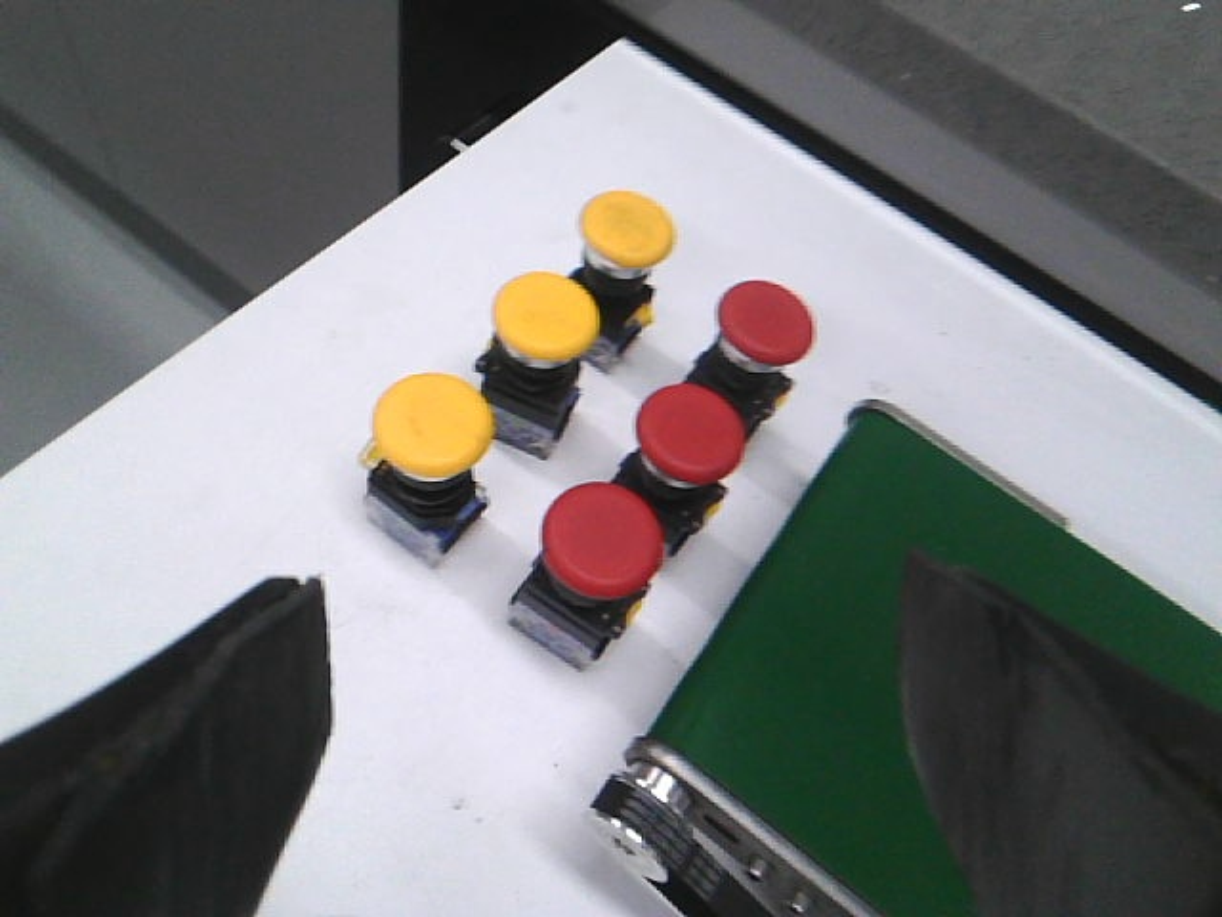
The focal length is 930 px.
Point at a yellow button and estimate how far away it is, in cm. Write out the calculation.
Location: (625, 228)
Edges: (585, 207), (670, 249)
Apparent size = √((670 − 585)² + (249 − 207)²) = 95 px
Real size ≈ 3.7 cm
Depth = focal length × real size / apparent size = 930 × 3.7 / 95 = 36.2 cm
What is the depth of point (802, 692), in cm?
27.8
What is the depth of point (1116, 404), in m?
0.46
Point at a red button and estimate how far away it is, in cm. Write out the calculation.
Location: (600, 530)
Edges: (543, 541), (661, 541)
Apparent size = 661 − 543 = 118 px
Real size ≈ 3.7 cm
Depth = focal length × real size / apparent size = 930 × 3.7 / 118 = 29.2 cm
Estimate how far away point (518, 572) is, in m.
0.35
